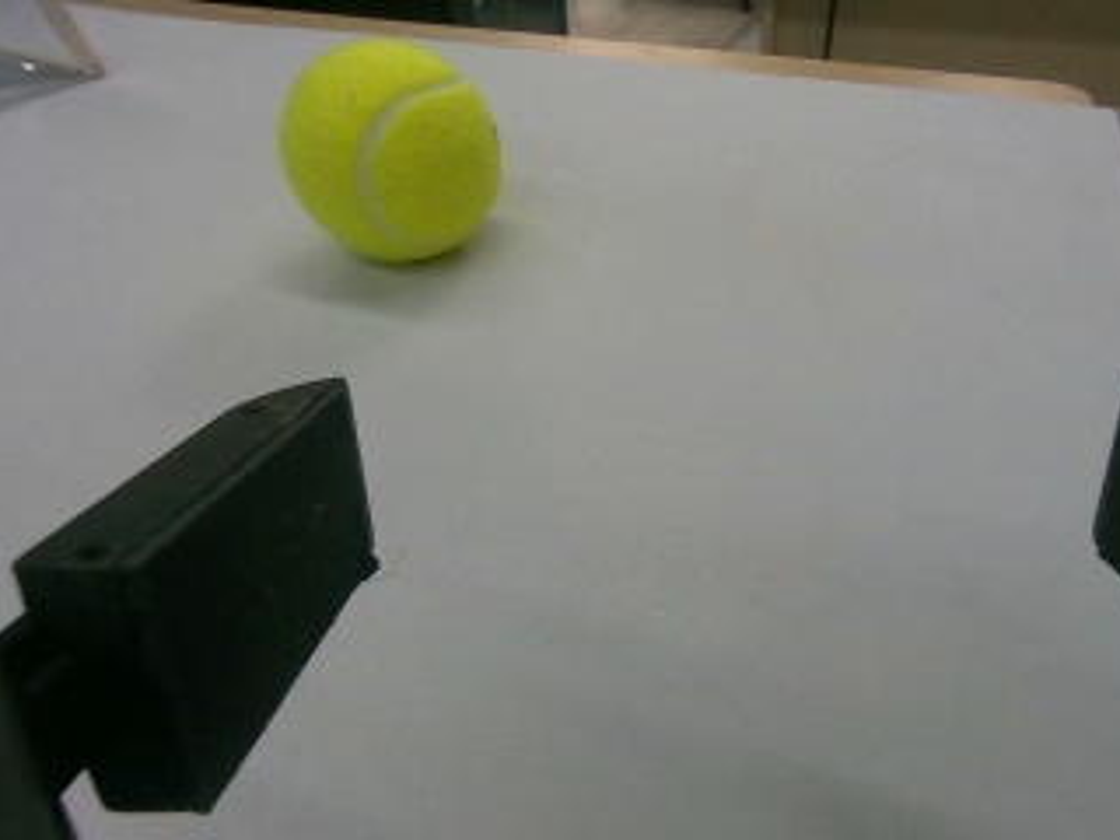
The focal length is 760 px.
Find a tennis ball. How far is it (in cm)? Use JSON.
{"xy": [386, 134], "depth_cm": 21.7}
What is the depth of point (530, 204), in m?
0.290
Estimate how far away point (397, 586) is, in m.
0.161
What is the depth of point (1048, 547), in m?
0.167
